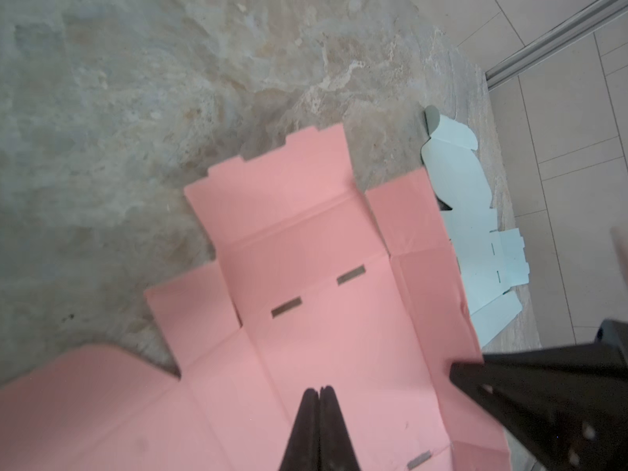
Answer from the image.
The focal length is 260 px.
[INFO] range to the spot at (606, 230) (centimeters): 50.5
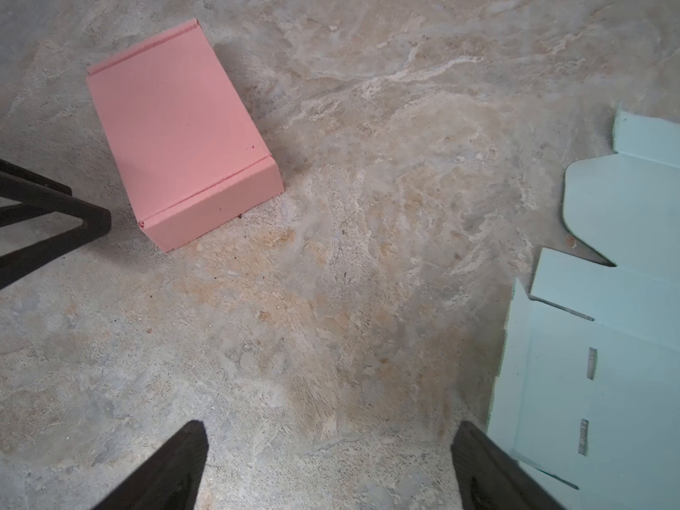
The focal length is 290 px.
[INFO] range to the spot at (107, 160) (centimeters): 25.6
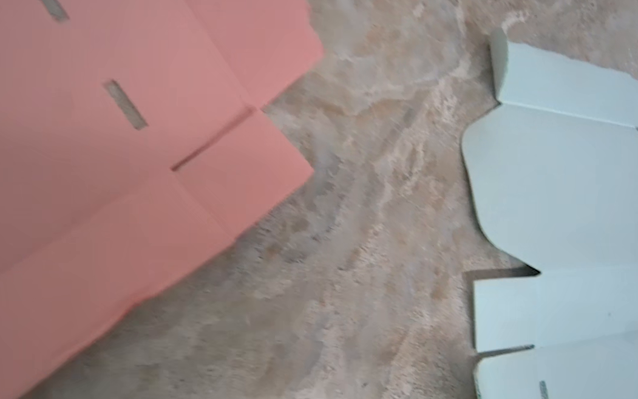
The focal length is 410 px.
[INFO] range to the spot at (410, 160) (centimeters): 22.2
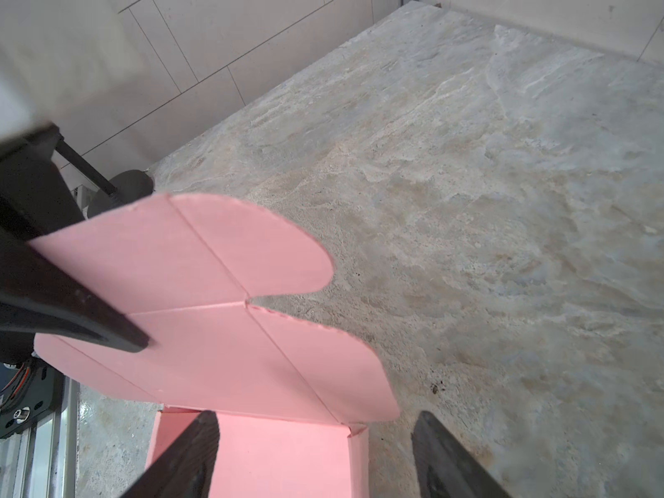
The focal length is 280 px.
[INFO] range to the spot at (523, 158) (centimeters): 31.6
